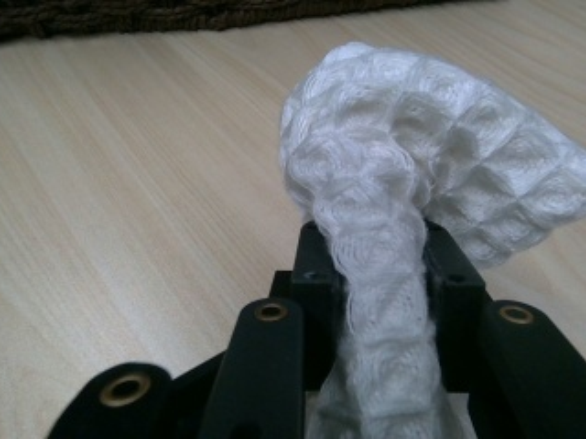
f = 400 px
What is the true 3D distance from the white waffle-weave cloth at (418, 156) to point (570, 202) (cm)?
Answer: 3.3 centimetres
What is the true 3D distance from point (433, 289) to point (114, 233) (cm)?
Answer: 14.5 centimetres
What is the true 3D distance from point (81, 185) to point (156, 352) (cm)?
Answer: 8.9 centimetres
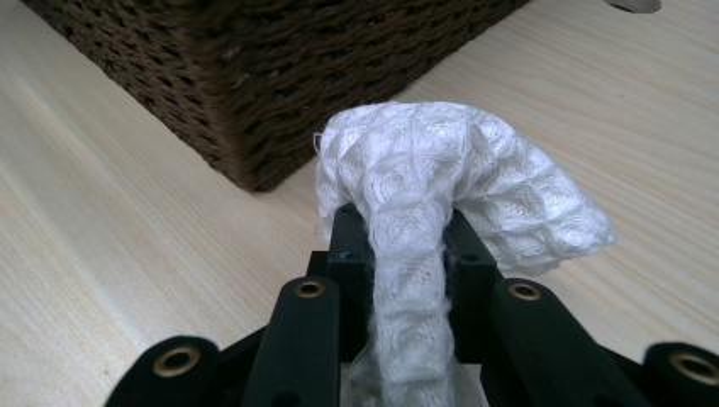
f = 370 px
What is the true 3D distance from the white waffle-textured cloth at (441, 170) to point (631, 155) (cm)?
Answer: 18.2 centimetres
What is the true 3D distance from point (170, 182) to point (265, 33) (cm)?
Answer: 9.3 centimetres
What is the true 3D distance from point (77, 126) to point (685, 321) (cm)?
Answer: 31.1 centimetres
